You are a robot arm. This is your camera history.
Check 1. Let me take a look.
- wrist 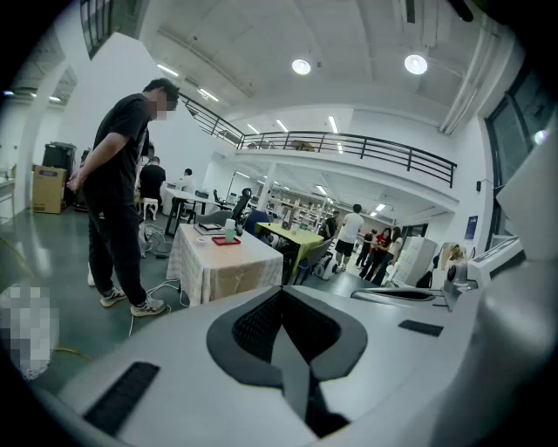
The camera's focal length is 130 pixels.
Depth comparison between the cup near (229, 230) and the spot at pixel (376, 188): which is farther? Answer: the spot at pixel (376, 188)
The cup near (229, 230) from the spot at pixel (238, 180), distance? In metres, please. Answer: roughly 5.91 meters
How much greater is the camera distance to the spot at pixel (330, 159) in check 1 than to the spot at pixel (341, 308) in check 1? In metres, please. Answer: roughly 3.12 meters
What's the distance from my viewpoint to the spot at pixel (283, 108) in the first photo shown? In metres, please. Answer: roughly 4.03 meters
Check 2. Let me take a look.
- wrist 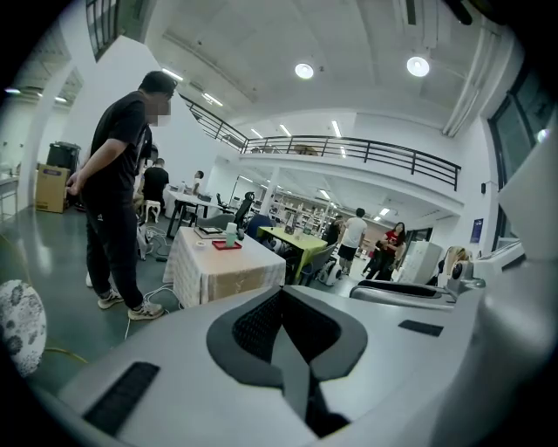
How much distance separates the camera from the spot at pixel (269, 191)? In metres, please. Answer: roughly 4.35 meters
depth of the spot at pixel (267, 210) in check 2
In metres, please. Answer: roughly 4.47 meters
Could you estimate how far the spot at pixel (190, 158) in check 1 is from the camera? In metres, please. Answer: roughly 2.74 meters
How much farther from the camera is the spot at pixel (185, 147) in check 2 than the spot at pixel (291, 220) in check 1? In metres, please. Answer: 0.74 meters
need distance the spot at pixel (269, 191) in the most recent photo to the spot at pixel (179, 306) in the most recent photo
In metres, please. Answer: roughly 3.96 meters
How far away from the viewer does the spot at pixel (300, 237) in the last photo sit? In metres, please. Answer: roughly 1.47 meters
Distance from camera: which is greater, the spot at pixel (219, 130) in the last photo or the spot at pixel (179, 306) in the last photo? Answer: the spot at pixel (219, 130) in the last photo
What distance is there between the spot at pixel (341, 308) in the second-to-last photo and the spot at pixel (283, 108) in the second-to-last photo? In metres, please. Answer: roughly 5.85 meters
